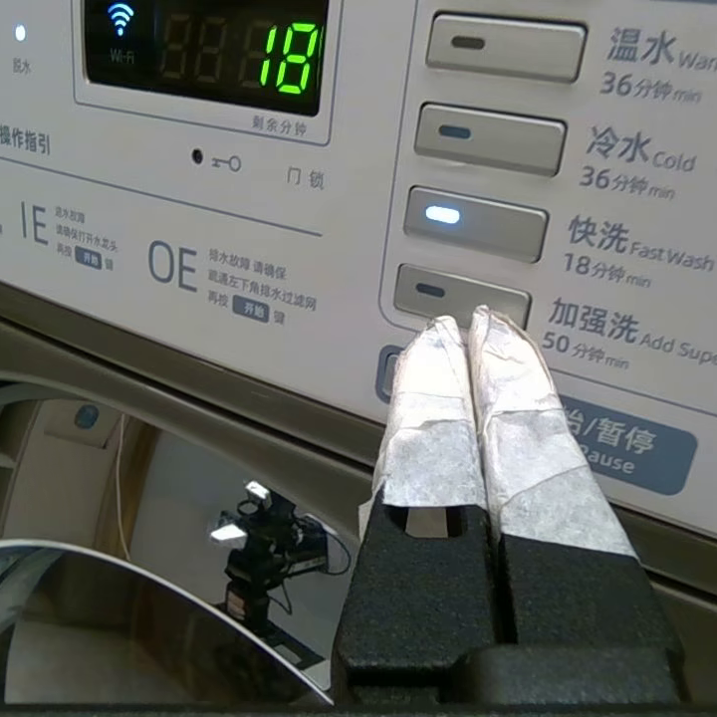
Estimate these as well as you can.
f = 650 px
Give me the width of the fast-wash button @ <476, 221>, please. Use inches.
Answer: 0.4 inches.
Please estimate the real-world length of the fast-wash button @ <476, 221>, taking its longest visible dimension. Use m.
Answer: 0.033 metres.
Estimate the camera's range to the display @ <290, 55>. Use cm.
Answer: 15.4 centimetres.
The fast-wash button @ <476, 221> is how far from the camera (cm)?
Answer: 14.6 centimetres.
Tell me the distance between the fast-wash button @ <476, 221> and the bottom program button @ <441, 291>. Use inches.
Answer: 0.7 inches.
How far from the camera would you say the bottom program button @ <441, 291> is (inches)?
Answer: 6.1 inches.
